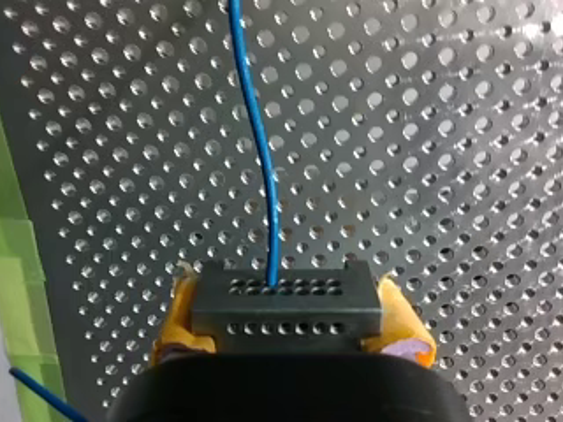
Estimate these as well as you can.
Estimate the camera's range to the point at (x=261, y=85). Looks like 31.4 centimeters.
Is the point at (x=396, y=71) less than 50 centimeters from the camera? Yep
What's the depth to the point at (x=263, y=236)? I'd say 34.6 centimeters.
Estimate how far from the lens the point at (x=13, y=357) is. About 39.7 centimeters from the camera.
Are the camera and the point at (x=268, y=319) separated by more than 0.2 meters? Nope
